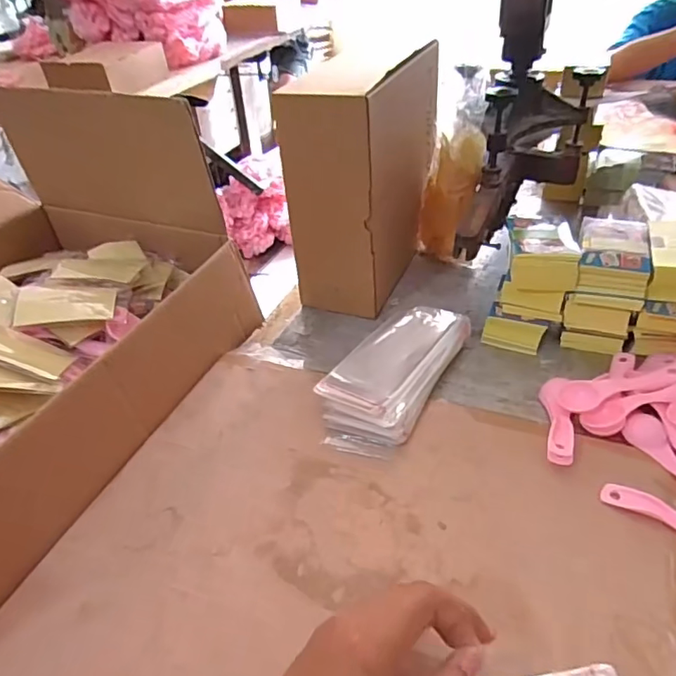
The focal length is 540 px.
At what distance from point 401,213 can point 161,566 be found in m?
0.48

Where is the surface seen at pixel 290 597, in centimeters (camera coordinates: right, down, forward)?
(-3.4, 18.6, 39.0)

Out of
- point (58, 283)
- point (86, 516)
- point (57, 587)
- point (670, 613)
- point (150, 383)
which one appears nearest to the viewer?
point (670, 613)

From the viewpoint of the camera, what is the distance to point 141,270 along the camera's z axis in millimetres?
632

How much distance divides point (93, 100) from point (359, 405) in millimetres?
632

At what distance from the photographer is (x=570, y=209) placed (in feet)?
2.92

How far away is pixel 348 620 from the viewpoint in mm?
293

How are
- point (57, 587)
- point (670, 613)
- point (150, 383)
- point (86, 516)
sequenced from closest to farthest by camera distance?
point (670, 613) < point (57, 587) < point (86, 516) < point (150, 383)

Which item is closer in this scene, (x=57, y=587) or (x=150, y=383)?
(x=57, y=587)

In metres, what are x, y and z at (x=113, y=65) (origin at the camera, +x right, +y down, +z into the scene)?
(-0.681, -0.826, 1.649)

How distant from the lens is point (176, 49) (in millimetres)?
1920

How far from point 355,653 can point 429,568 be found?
13.1 centimetres

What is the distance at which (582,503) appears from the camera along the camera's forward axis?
0.43m

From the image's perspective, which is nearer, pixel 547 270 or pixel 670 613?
pixel 670 613

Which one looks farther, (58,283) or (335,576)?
(58,283)

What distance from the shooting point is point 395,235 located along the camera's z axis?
2.221 ft

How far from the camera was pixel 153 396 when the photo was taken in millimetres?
535

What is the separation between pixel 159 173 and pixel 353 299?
488mm

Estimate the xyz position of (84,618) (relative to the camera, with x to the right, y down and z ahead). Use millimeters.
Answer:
(-184, 204, 395)

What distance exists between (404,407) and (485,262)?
0.33m

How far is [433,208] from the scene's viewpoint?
73.2 cm

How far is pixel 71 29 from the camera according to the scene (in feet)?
6.62

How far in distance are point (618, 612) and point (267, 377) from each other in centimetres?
36.1
